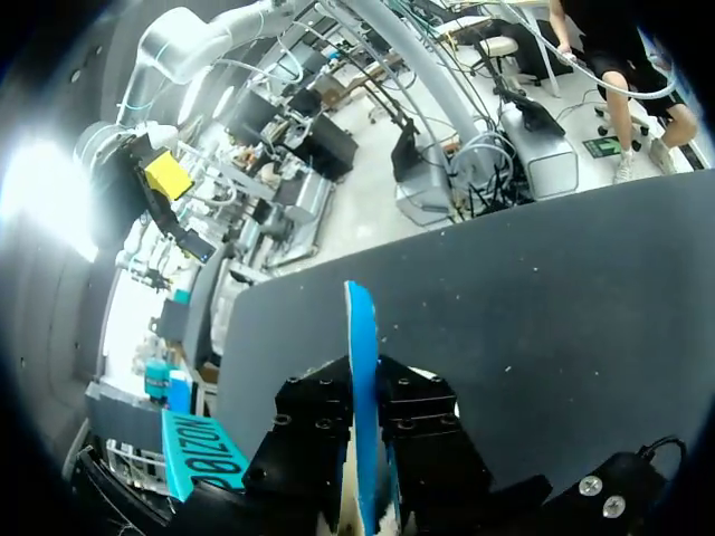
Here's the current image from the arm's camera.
Please determine how far apart the spot at pixel (394, 103) and the thin blue insole located at (359, 334) are. 50.5 in
Which is the closer of the two, the spot at pixel (394, 103) or the thin blue insole located at (359, 334)? the thin blue insole located at (359, 334)
The spot at pixel (457, 433) is less than 1 in from camera, true? Answer yes or no. no
